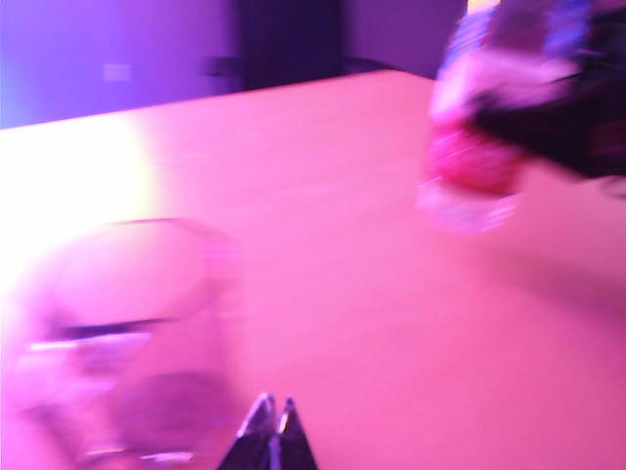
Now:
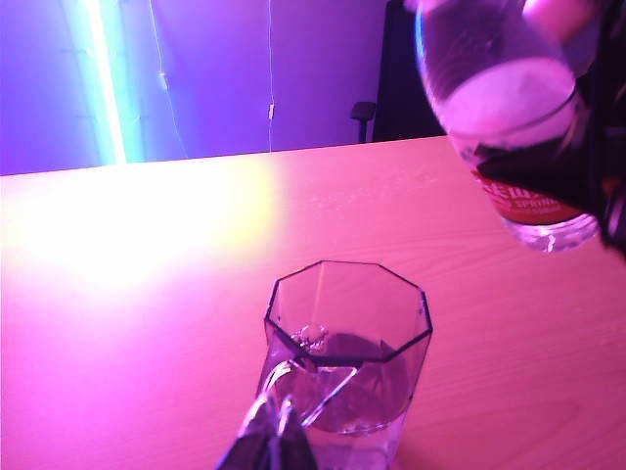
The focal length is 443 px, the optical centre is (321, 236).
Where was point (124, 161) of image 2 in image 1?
out of view
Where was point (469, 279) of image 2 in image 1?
[319, 225]
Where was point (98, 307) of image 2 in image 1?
out of view
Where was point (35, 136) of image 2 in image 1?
out of view
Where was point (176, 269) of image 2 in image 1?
out of view
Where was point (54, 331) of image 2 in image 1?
out of view
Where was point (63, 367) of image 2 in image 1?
out of view
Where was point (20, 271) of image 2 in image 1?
out of view
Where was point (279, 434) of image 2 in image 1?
on the gripper
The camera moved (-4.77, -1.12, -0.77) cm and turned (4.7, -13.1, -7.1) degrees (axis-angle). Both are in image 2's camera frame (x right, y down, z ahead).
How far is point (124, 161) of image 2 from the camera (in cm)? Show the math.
Same point in image 1: out of view, so can't triangulate
Estimated depth ≈ 175.1 cm
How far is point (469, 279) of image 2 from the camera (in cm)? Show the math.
Same point in image 1: (319, 225)
Lens distortion: small
Corrected for the turn = (319, 225) rotated by (-4.7, 13.1, 7.1) degrees = (421, 268)
Disparity in x = 421 - 469 = -48 px
Pixels from centre = 421 - 321 = 100 px
Depth = (focal length · move right - pixels from centre · move ahead) / disparity = (443 · (-4.77) - 100 · (-0.77)) / (-48) = (-2113.11 - (-77)) / (-48) = -2036.11 / (-48) = 42.4 cm
